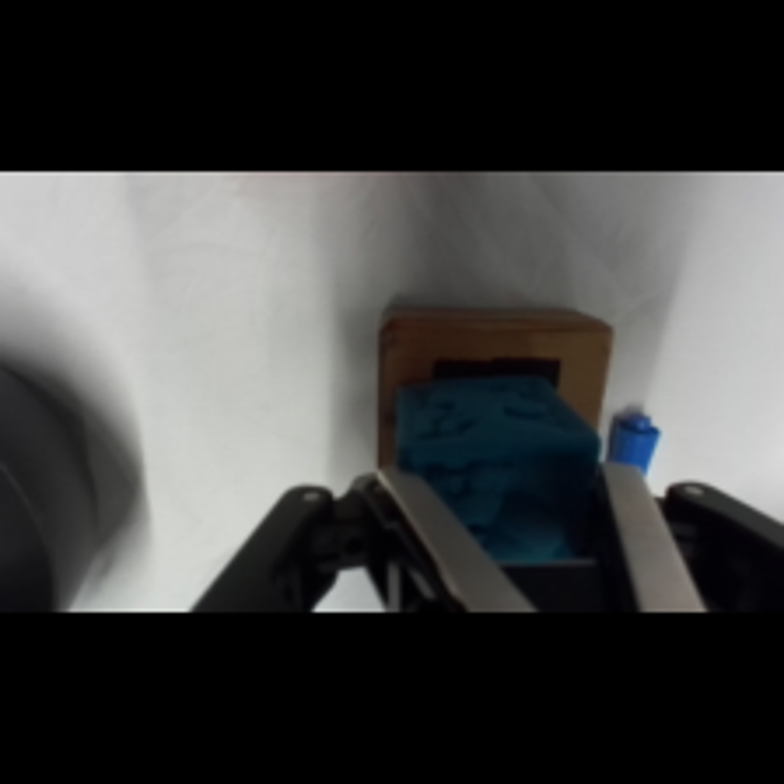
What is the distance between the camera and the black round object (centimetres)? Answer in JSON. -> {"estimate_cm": 15.8}
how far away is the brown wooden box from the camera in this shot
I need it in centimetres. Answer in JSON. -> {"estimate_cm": 15.2}
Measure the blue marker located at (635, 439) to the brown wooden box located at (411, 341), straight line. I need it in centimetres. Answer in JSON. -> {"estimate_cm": 11.9}
